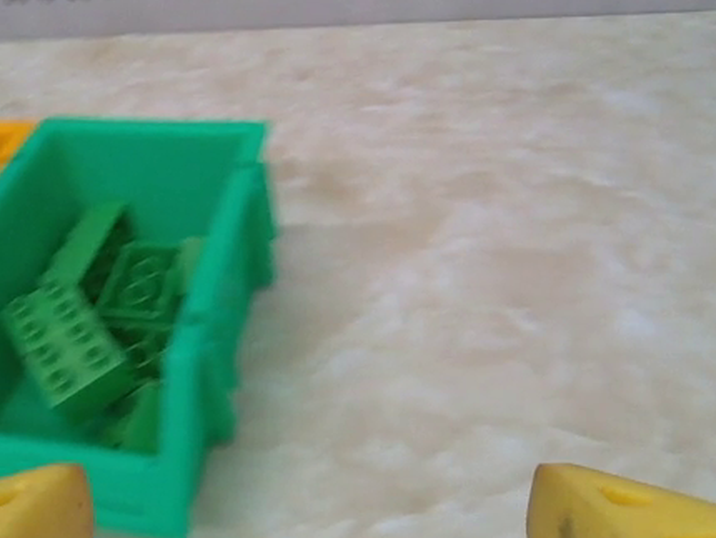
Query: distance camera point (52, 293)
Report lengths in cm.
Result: 27.6
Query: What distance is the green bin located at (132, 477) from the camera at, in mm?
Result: 223
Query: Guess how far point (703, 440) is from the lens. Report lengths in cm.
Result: 27.4
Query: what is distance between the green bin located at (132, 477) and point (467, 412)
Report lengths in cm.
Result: 14.0
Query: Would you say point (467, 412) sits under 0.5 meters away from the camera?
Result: yes
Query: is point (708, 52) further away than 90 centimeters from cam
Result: no
